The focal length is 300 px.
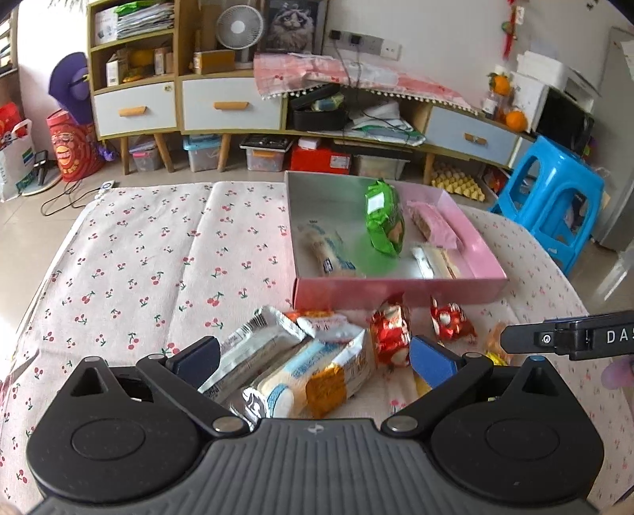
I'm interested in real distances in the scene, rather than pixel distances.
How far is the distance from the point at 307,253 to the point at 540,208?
3.089 ft

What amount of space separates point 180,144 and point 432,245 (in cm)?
110.8

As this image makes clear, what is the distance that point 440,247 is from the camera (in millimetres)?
367

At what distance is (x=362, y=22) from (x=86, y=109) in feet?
3.96

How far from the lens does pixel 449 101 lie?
2.993 feet

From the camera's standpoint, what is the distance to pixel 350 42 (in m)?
0.95

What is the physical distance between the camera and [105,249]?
304mm

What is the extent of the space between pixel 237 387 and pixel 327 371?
0.07 m

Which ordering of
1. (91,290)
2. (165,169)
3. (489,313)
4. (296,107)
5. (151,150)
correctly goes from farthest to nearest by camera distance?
1. (165,169)
2. (151,150)
3. (296,107)
4. (489,313)
5. (91,290)

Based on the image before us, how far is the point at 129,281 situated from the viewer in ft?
0.91

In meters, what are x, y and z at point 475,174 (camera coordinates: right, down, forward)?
(0.898, -0.528, 1.413)

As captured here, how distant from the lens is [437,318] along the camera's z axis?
0.843 feet

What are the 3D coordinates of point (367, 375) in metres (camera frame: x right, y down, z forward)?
(0.044, 0.088, 0.230)

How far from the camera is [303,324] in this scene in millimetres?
236

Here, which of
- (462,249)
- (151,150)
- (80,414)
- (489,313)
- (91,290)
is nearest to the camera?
(80,414)

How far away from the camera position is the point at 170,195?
0.40m

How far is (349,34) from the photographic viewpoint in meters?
0.92

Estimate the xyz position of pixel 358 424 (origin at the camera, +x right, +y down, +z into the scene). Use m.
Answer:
(0.010, 0.036, 0.061)

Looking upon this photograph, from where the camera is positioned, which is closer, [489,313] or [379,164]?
[489,313]

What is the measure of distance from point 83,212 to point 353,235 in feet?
1.38

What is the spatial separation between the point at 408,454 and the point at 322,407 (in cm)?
16.8

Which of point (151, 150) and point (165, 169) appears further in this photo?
point (165, 169)

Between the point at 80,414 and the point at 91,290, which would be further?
the point at 91,290
